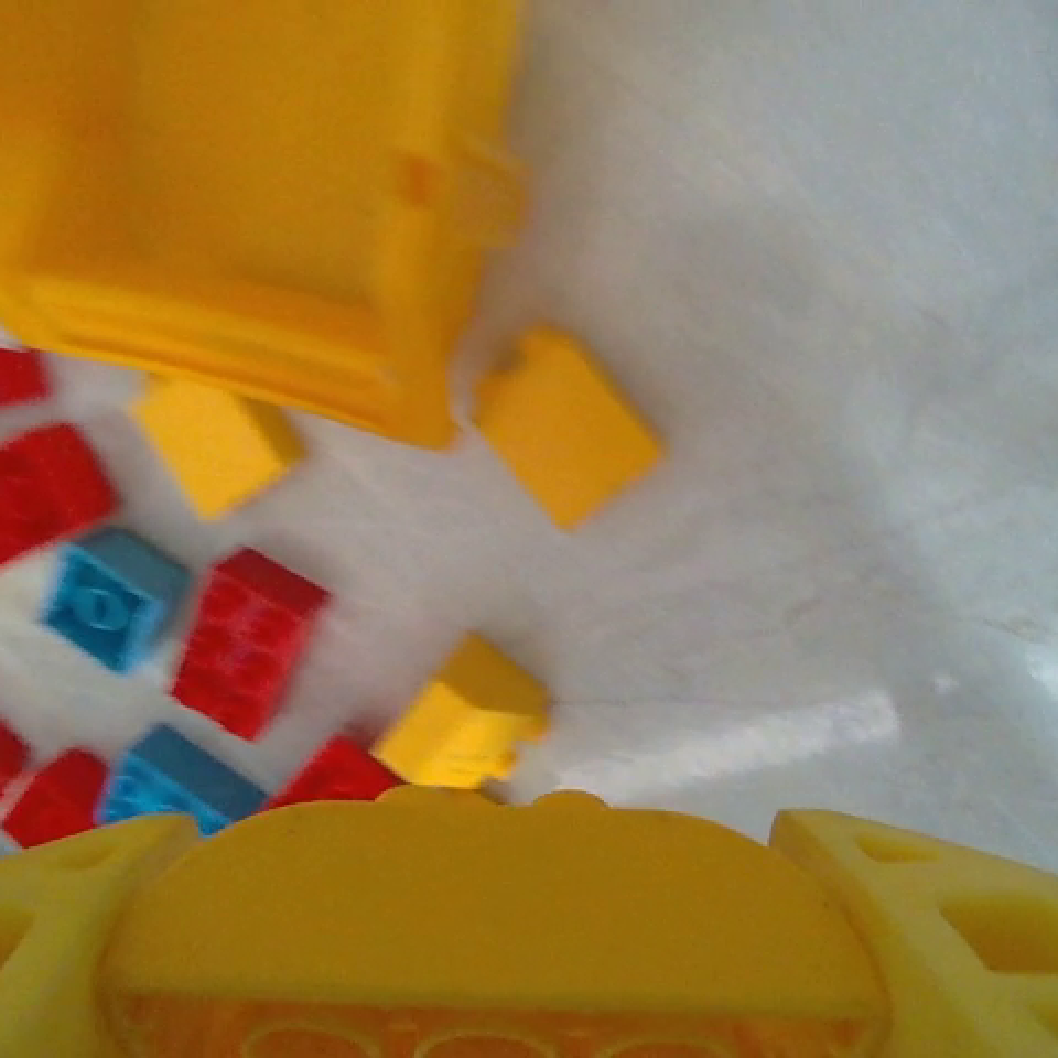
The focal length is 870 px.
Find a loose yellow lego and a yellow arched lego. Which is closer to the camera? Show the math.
Loose yellow lego: at (567, 426), depth ~ 20.6 cm
Yellow arched lego: at (481, 929), depth ~ 6.6 cm
Depths: 6.6 < 20.6
Answer: yellow arched lego
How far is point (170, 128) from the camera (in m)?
0.223
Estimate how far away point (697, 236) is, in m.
0.200
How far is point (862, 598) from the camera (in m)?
0.214
